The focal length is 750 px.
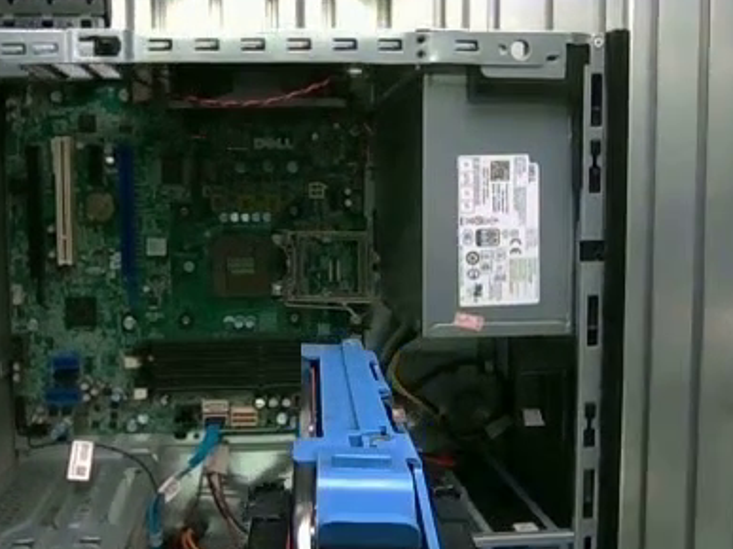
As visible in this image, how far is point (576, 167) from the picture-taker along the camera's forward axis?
388mm

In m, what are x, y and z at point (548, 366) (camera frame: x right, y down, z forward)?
(0.096, 0.049, 0.413)

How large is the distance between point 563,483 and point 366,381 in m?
0.256

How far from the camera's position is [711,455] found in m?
0.602

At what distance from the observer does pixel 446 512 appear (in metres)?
0.144

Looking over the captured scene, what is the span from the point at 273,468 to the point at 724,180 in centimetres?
39.5

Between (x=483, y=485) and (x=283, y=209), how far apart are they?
0.726ft

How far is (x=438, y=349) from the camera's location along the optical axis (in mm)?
548

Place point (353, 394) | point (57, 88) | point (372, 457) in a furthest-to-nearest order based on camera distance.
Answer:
point (57, 88) → point (353, 394) → point (372, 457)

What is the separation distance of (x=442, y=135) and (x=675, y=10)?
286 millimetres

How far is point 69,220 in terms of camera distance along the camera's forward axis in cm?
47.8

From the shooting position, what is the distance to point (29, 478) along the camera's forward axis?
478mm

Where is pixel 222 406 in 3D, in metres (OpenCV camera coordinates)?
(-0.099, 0.090, 0.513)

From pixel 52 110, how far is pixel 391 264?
0.810 ft

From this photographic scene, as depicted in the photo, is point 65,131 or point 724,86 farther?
point 724,86

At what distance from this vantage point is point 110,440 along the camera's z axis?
1.674 feet

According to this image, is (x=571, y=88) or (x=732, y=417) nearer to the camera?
(x=571, y=88)

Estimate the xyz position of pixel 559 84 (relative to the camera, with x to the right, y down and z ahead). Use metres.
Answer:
(0.097, -0.097, 0.385)

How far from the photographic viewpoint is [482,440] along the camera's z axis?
0.549 metres

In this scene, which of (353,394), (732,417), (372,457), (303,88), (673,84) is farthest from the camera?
(732,417)

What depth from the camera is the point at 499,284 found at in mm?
394

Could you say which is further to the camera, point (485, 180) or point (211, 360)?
point (211, 360)

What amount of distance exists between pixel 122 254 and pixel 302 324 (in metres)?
0.132
